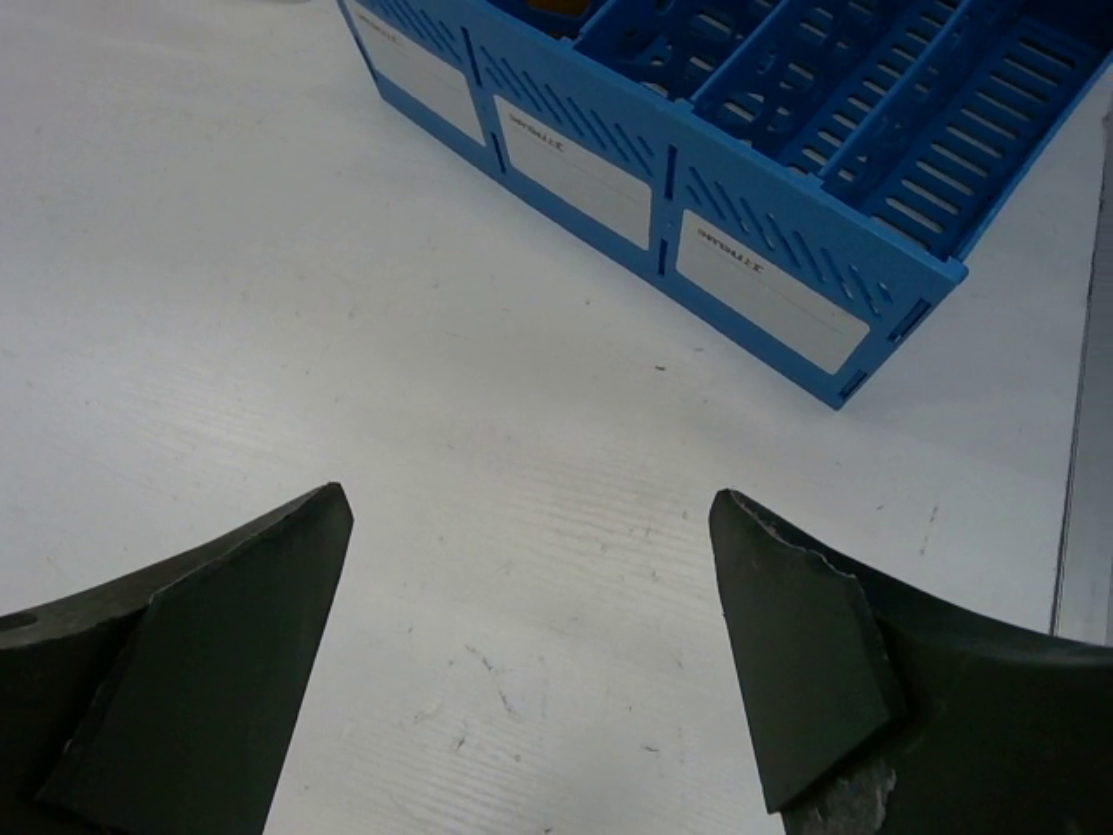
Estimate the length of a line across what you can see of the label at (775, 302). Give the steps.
Actual size ~ 8.5 cm
Endpoints: (680, 241), (851, 351)
Apparent size = sqrt((851 - 680)**2 + (351 - 241)**2) = 203 px
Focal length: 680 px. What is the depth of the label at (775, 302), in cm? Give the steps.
Distance = focal length * actual size / apparent size = 680 * 8.5 / 203 = 28.5 cm
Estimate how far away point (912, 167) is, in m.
0.35
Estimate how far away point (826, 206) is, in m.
0.22
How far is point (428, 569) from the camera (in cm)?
32.1
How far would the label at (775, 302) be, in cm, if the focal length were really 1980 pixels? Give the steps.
Distance = focal length * actual size / apparent size = 1980 * 8.5 / 203 = 82.9 cm
